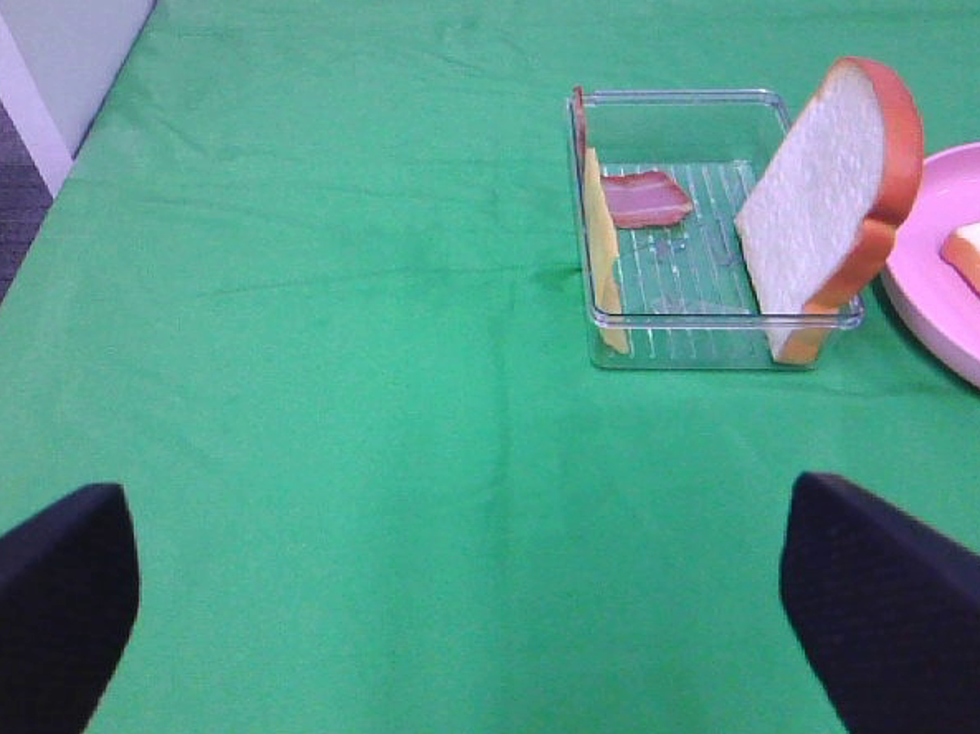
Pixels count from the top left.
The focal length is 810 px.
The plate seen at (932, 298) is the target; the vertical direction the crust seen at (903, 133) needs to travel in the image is down.
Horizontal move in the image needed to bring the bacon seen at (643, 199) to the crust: right.
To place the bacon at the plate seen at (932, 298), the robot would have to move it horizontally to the right in the image.
